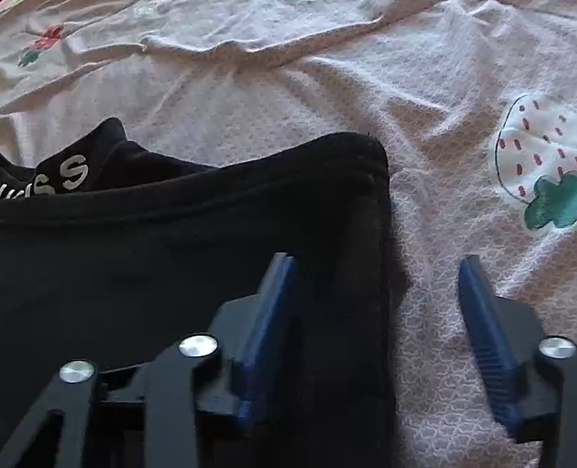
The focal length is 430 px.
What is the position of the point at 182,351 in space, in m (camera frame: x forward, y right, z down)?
(0.081, -0.022, 0.024)

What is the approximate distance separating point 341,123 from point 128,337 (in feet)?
0.432

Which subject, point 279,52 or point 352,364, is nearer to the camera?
point 352,364

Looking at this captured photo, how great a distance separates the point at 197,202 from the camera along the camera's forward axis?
167mm

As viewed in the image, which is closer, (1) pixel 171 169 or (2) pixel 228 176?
(2) pixel 228 176

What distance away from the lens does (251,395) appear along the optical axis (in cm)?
7.7

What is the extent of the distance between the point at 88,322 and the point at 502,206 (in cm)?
16.7

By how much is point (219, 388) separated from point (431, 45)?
0.661 feet

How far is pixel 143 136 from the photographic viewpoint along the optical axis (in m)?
0.239

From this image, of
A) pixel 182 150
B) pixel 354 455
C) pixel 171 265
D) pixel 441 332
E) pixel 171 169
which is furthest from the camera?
pixel 182 150

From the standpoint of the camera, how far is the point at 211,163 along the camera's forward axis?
20.8 centimetres

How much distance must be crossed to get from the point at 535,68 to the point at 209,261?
0.180m

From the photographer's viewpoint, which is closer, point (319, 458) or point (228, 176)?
point (319, 458)

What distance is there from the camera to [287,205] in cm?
15.2

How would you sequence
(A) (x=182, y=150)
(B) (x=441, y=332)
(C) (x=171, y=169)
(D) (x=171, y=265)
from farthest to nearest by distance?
1. (A) (x=182, y=150)
2. (C) (x=171, y=169)
3. (D) (x=171, y=265)
4. (B) (x=441, y=332)

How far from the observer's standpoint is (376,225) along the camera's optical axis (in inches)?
5.37

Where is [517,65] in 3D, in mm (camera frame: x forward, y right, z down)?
(179, 114, -84)

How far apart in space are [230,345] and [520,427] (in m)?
0.057

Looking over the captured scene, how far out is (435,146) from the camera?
16.4 cm

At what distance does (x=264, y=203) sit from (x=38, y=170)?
0.519 ft

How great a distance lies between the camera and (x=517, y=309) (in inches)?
3.35

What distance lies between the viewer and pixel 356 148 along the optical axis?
145 mm

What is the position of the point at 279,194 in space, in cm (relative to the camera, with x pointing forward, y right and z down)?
(15.3, -0.3, -1.4)
